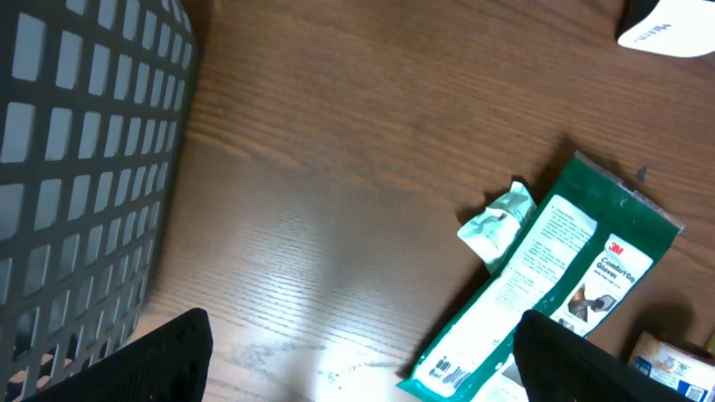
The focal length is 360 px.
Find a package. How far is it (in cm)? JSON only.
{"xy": [487, 233], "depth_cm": 35.6}
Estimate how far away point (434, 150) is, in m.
0.370
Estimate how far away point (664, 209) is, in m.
0.379
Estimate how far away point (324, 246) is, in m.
0.383
